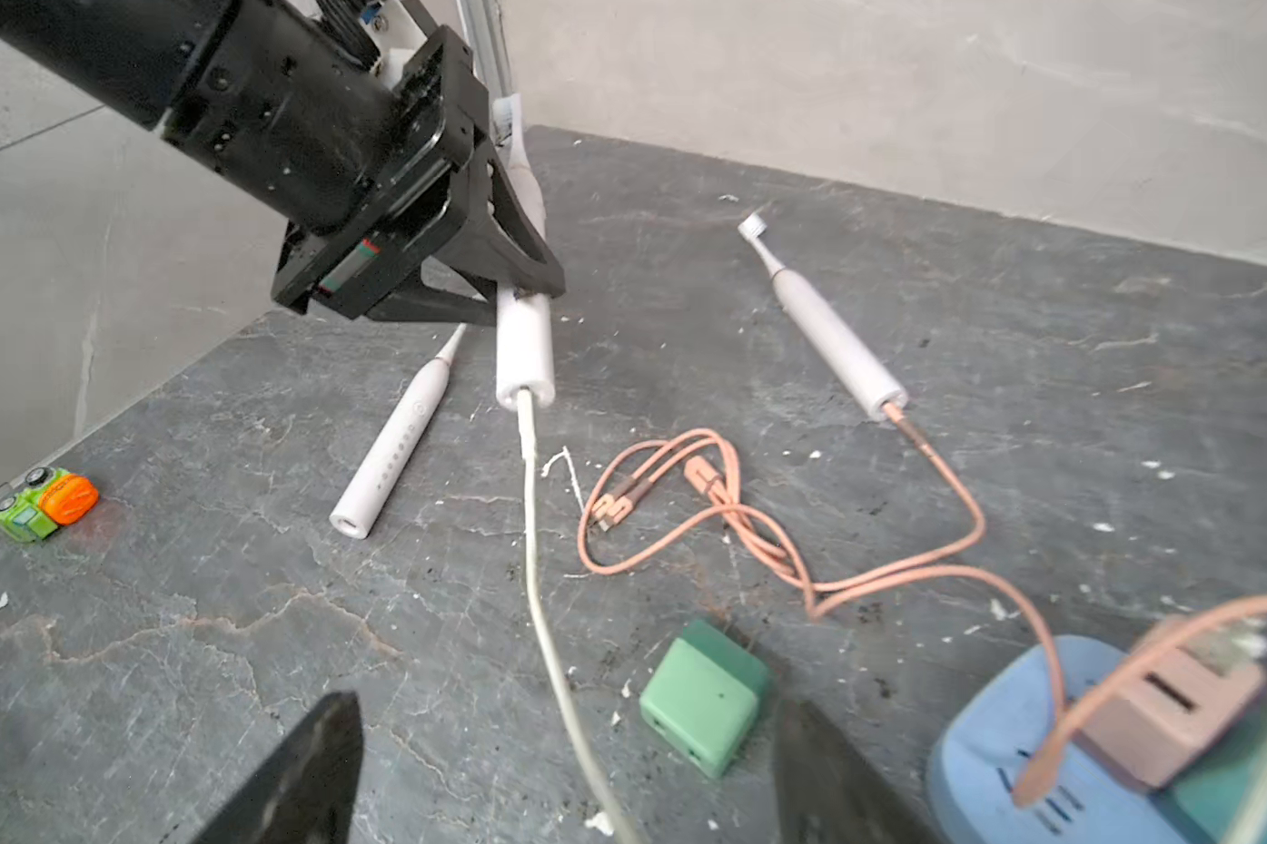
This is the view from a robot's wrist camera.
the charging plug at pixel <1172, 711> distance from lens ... 18.4 centimeters
